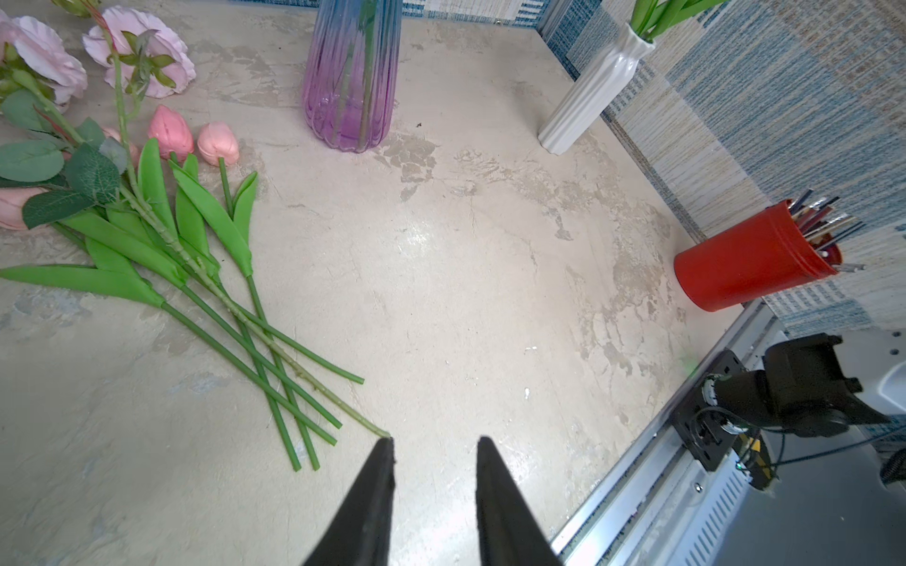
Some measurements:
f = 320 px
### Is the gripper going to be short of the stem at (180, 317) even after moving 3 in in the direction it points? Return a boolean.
True

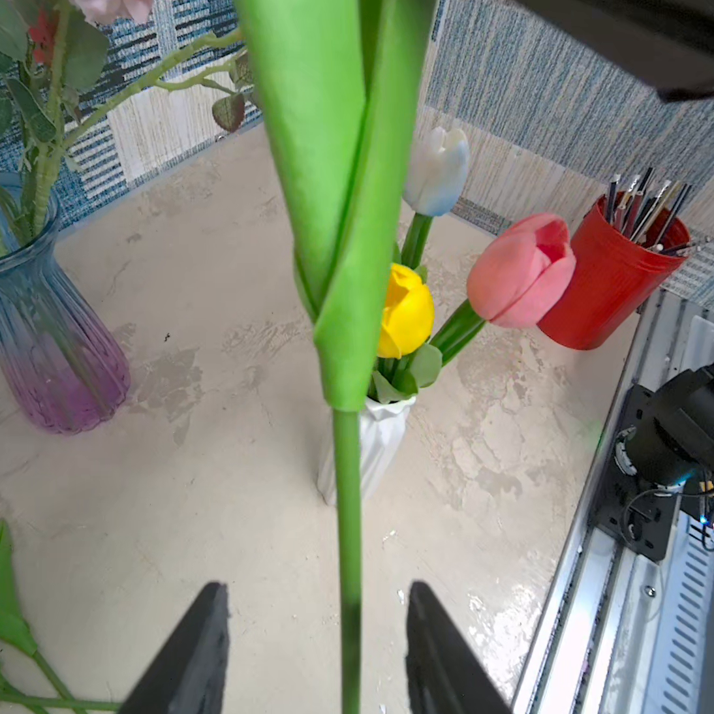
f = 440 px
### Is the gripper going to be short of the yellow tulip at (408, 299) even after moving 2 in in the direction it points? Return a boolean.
True

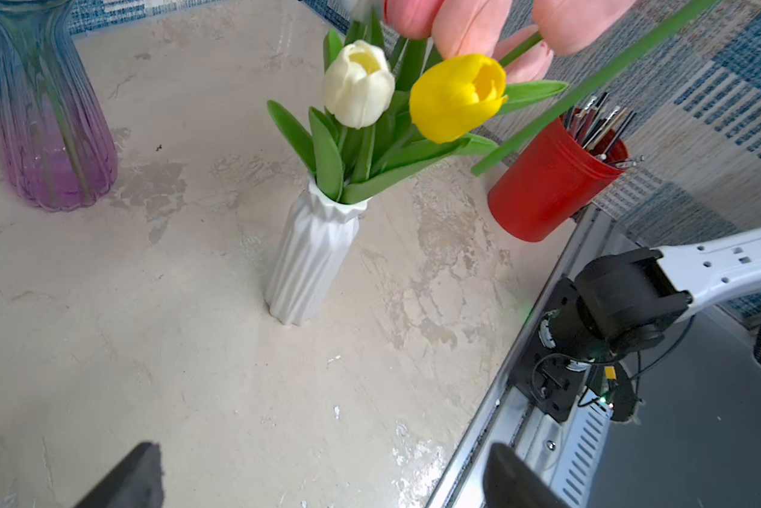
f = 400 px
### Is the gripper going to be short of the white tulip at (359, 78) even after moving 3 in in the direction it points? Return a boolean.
True

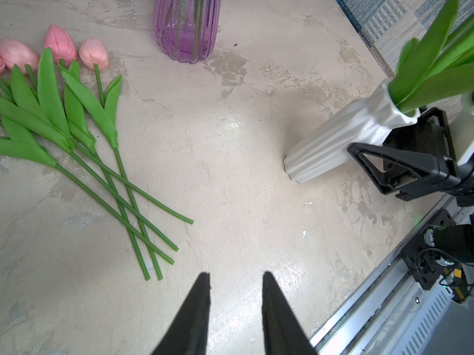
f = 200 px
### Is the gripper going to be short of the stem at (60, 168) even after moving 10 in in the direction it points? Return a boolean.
False

